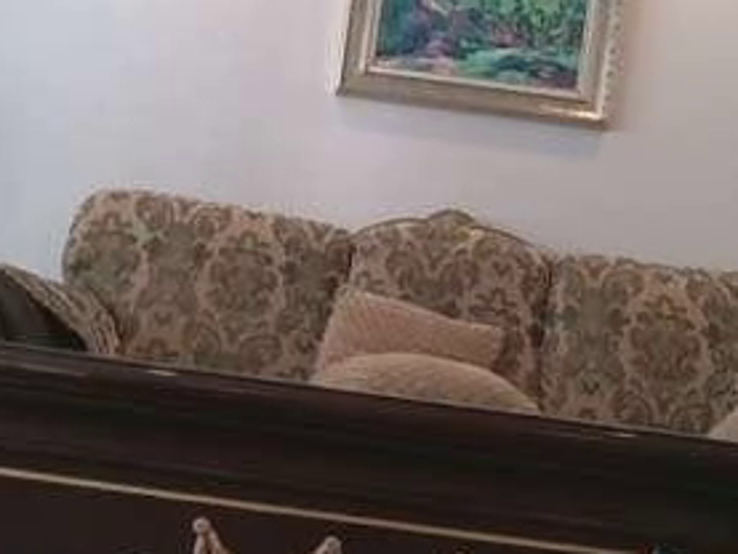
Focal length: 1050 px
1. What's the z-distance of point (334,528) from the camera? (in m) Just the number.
0.88
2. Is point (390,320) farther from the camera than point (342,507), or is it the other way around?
point (390,320)
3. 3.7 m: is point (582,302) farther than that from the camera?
no
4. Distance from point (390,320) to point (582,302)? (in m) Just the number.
0.51
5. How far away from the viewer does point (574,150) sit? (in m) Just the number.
3.09
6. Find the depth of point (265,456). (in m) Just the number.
0.87
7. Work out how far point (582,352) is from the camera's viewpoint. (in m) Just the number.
2.69
